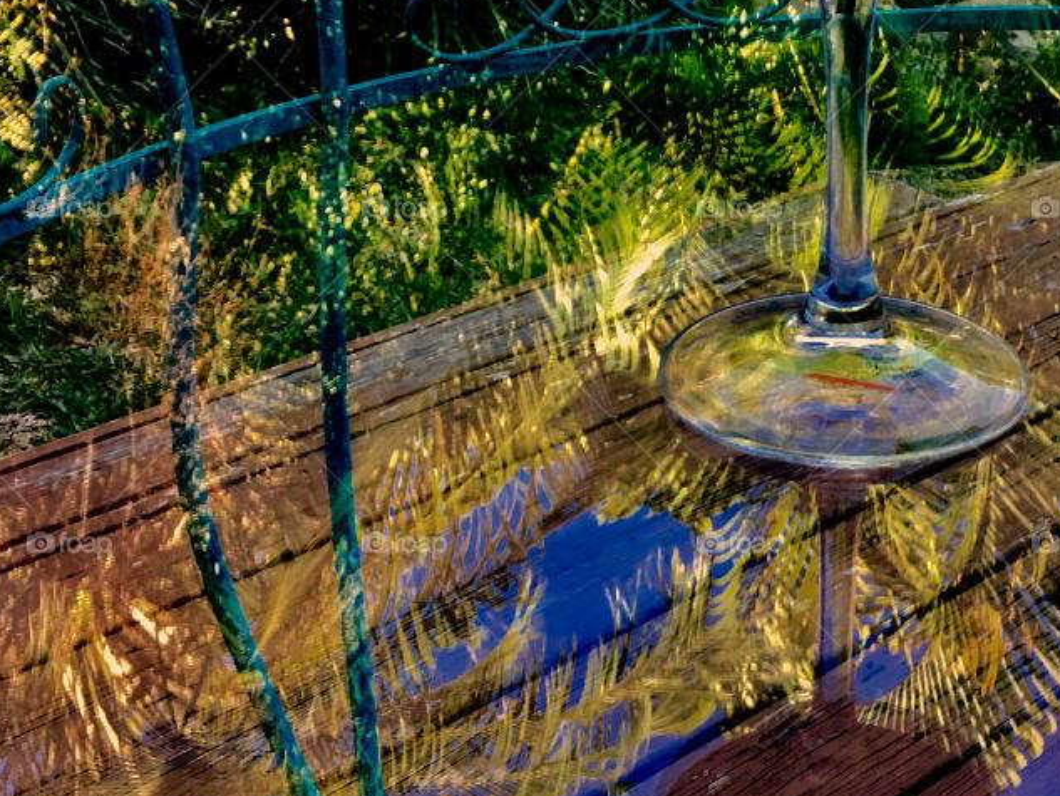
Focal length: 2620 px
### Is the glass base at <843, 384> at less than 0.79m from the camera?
Yes

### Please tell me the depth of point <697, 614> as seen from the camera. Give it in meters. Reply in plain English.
Point <697, 614> has a depth from the camera of 0.448m.

